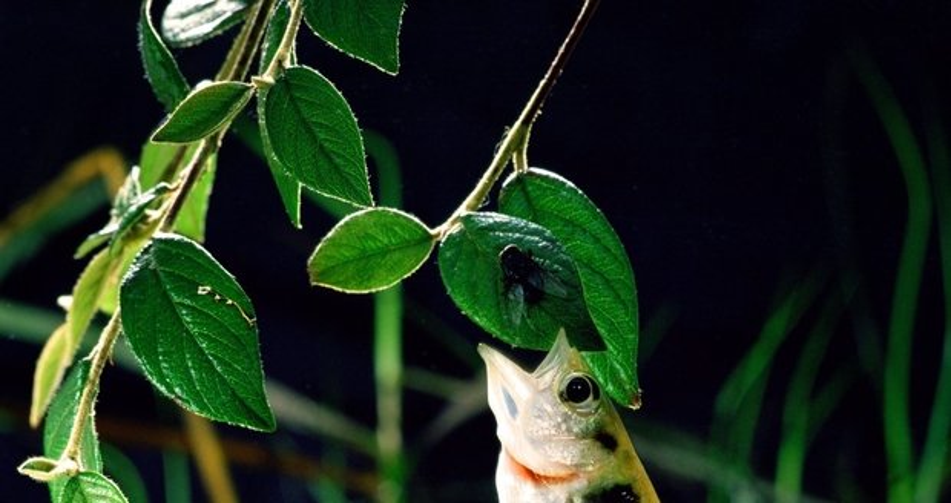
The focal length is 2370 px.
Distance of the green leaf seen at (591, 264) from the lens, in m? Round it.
0.31 m
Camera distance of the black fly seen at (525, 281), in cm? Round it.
29 cm
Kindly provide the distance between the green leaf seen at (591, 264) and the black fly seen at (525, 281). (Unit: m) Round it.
0.02 m
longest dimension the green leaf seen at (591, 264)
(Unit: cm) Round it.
3 cm
